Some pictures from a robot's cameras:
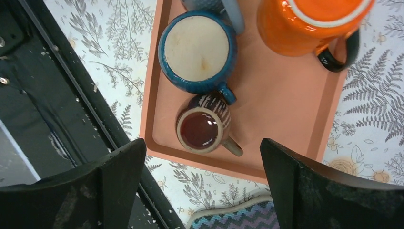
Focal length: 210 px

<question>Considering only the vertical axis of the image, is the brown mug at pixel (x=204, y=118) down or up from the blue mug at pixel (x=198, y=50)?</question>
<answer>down</answer>
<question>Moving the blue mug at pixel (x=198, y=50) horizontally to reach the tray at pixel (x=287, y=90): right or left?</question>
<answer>right</answer>
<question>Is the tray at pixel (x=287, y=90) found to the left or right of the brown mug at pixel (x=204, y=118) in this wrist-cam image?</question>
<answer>right</answer>
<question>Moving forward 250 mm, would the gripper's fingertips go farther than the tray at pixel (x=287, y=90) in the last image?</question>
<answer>yes</answer>
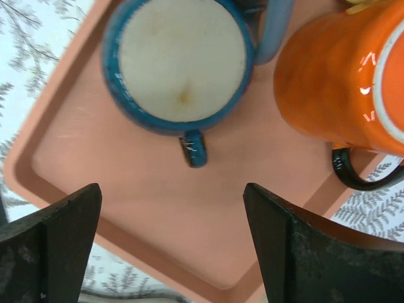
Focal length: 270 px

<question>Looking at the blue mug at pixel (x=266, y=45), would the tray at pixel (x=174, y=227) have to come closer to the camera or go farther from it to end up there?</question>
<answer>closer</answer>
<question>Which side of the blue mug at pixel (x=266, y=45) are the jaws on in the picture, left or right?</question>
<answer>left</answer>
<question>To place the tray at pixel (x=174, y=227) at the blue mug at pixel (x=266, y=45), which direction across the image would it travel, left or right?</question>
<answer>right</answer>
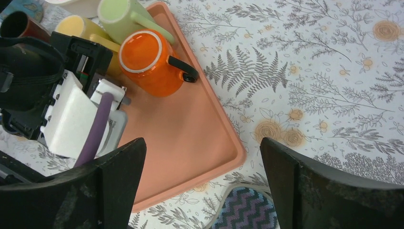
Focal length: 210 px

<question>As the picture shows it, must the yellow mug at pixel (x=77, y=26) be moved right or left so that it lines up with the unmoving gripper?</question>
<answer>right</answer>
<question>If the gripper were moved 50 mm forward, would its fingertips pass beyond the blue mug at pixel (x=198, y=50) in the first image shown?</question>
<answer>no</answer>
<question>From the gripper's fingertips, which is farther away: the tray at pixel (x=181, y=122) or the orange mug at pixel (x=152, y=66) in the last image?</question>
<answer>tray</answer>
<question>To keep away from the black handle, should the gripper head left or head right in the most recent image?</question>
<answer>right</answer>
